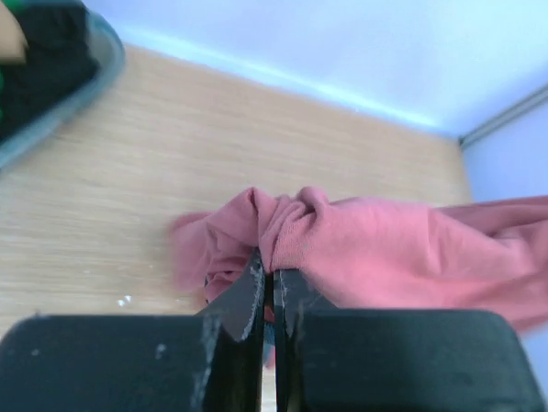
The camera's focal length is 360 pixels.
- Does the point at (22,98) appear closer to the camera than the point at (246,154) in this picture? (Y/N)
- Y
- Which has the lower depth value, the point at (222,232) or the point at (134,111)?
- The point at (222,232)
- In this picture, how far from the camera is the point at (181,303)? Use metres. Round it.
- Approx. 0.50 m
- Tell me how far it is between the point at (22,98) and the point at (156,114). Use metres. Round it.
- Approx. 0.18 m
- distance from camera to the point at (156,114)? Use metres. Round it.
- Approx. 0.60 m
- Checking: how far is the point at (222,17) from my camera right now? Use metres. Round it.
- Approx. 0.62 m
